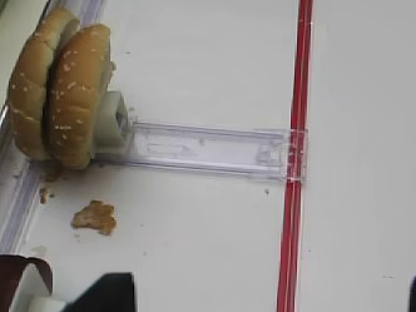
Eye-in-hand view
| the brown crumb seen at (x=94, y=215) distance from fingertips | 273 millimeters |
